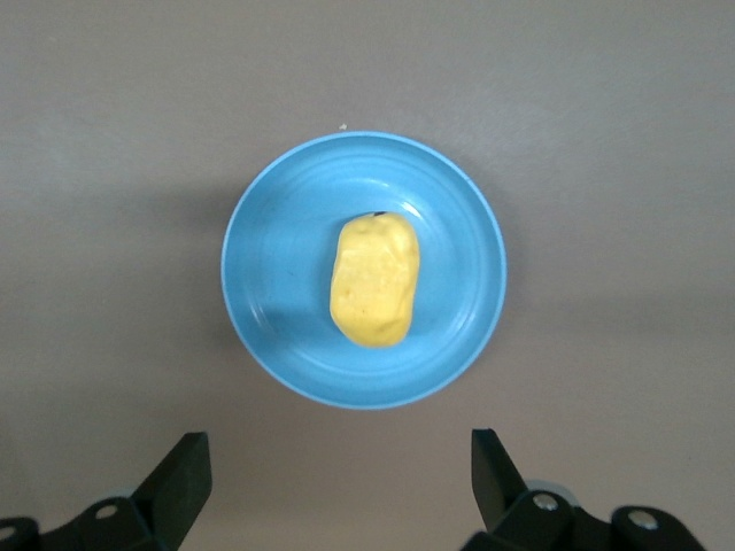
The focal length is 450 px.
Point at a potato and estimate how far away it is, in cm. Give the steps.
Position in the image: (379, 257)
Edge pixels: (364, 346), (384, 213)
Apparent span = sqrt((384 - 364)^2 + (346 - 213)^2) = 134 px
Physical span ≈ 8.9 cm
Depth = focal length * physical span / apparent span = 450 * 8.9 / 134 = 29.9 cm
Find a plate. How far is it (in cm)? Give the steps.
Position in the image: (335, 178)
Edge pixels: (222, 270), (505, 270)
Apparent span = 505 - 222 = 283 px
Physical span ≈ 19.8 cm
Depth = focal length * physical span / apparent span = 450 * 19.8 / 283 = 31.5 cm
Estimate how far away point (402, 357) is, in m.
0.34
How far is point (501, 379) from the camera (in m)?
0.35
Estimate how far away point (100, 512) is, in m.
0.10
